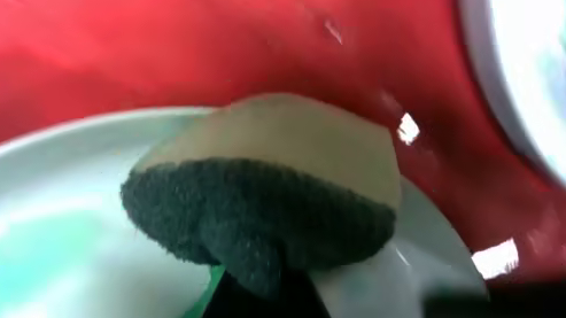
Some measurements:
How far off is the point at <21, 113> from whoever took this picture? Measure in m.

Estimated at 0.089 metres.

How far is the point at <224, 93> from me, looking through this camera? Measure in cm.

Around 10.6 centimetres.

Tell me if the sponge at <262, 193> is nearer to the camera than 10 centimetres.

yes

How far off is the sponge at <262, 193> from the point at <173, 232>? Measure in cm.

~2.5 centimetres

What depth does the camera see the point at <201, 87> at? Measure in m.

I'd estimate 0.103 metres.

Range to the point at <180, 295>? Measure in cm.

10.9 centimetres from the camera.

